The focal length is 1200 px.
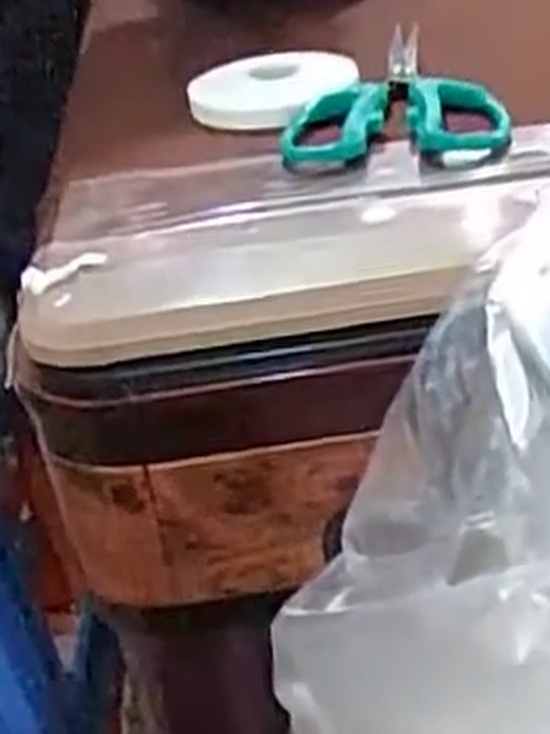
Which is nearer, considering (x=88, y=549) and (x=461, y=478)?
(x=461, y=478)

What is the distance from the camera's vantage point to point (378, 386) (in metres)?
0.417

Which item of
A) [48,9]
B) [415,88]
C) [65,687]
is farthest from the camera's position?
[65,687]

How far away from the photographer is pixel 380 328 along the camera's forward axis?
0.413 meters

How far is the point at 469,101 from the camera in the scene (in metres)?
0.531

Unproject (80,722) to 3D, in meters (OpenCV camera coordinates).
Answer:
(-0.158, 0.289, 0.963)

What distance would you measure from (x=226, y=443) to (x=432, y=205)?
0.403ft

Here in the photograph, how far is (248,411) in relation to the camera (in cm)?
41.9

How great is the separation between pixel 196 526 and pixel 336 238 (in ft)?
0.397

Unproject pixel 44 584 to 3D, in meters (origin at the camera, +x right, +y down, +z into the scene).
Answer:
(-0.174, 0.165, 0.906)

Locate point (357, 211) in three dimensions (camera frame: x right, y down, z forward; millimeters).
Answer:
(32, -60, 473)

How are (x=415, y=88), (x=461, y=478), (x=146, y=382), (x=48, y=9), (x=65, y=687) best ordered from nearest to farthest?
(x=461, y=478)
(x=146, y=382)
(x=415, y=88)
(x=48, y=9)
(x=65, y=687)

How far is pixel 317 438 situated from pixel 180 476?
0.168 ft

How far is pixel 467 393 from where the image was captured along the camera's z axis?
0.386 meters

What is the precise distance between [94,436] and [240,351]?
0.199 ft

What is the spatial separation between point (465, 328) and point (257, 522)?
0.108 meters

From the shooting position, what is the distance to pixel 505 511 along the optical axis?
345 mm

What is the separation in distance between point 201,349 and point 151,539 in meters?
0.081

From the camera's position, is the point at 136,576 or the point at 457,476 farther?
the point at 136,576

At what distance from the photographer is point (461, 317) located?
1.314 feet

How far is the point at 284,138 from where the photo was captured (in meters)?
0.527

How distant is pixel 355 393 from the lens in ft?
1.369
